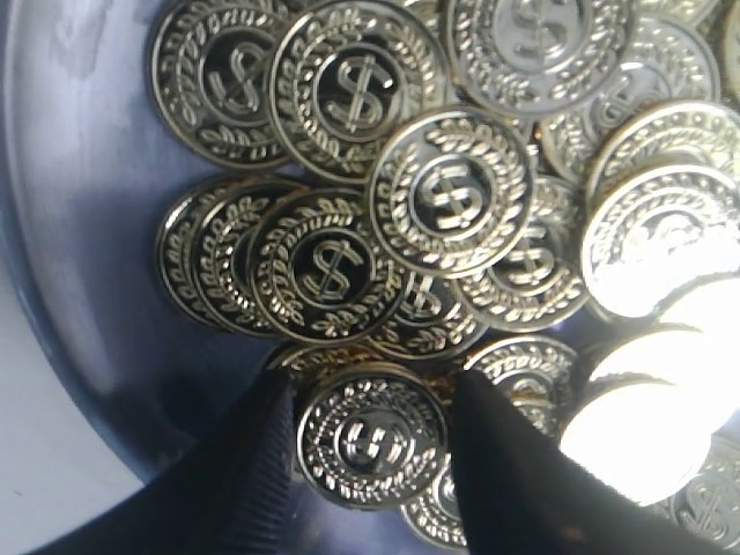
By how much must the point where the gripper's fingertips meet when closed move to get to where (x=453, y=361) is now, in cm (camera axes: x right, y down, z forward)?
(1.7, -1.1, 0.3)

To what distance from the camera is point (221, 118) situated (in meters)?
0.105

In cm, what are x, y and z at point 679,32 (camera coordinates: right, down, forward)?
(5.6, -4.1, 10.4)

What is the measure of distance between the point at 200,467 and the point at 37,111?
0.225 feet

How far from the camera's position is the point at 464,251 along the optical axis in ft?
0.366

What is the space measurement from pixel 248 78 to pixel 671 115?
0.079 metres

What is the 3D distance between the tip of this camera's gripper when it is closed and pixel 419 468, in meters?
0.014

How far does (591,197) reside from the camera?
11.3 centimetres

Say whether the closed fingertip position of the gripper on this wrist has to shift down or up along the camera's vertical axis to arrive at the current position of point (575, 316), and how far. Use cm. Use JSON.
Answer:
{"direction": "up", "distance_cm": 2.1}

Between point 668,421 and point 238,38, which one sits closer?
point 238,38

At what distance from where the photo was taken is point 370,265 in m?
0.113

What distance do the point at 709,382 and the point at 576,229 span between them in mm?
47

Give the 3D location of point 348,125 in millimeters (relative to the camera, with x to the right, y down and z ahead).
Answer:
(-4, -24, 105)

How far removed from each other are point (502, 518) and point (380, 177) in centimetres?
6.0

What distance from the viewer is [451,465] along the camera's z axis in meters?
0.116

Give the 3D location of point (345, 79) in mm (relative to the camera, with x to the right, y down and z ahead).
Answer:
(-4, -32, 103)

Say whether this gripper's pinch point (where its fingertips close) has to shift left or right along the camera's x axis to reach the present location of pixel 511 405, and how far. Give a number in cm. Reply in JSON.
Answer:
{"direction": "right", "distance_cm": 2.3}

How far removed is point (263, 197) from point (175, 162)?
0.059 feet

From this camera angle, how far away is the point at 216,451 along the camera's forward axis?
8.4 cm

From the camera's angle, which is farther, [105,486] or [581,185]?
[105,486]

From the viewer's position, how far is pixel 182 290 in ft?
0.381

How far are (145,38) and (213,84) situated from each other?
14 mm

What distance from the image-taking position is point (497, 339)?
0.122m

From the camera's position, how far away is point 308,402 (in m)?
0.115

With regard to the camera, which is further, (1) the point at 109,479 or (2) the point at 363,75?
(1) the point at 109,479
